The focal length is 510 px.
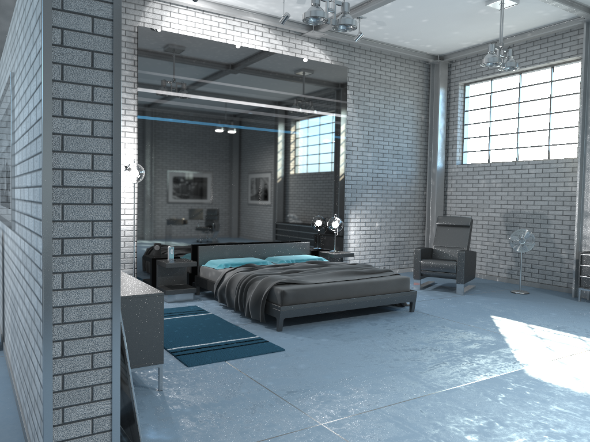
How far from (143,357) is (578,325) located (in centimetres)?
469

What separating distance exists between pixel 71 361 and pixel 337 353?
2.68 meters

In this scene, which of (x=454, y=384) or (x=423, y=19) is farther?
(x=423, y=19)

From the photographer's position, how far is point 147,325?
3431mm

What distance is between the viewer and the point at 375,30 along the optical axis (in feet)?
26.4

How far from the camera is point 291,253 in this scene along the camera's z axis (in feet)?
25.4

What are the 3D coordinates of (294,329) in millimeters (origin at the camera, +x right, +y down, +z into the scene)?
(-9, 1109, 5219)

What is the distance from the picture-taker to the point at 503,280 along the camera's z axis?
855 centimetres

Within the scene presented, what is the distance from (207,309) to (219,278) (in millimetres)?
417

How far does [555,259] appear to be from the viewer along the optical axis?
25.6 feet

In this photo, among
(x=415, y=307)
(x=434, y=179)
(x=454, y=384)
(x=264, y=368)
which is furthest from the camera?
(x=434, y=179)

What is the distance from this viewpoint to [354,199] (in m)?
8.75

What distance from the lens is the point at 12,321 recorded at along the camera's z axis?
354 cm

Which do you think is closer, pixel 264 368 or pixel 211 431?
pixel 211 431

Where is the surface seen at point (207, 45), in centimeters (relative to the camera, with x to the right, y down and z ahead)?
(-121, -242, 702)

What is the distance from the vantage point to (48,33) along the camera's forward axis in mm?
2058

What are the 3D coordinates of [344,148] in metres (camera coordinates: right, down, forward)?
(0.81, -1.20, 8.38)

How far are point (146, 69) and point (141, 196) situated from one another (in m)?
1.64

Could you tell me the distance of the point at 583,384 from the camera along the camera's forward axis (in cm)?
380

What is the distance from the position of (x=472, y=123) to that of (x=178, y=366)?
7.30m

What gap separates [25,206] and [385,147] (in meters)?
7.13

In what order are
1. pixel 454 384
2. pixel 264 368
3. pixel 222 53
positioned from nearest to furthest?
pixel 454 384 < pixel 264 368 < pixel 222 53

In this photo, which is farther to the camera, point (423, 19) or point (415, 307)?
point (423, 19)
